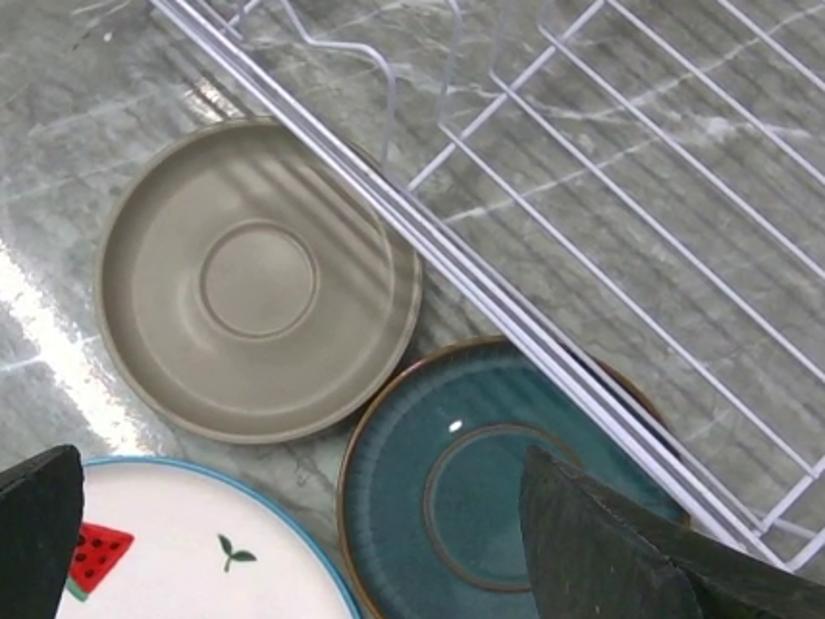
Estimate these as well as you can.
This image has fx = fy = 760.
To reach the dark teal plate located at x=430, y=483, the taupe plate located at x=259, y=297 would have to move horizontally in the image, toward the right.
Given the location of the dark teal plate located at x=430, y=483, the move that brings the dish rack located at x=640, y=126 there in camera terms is 9.5 cm to the left, 15.6 cm down and 1.4 cm back.
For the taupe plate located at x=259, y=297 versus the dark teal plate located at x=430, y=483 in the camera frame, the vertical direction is up.
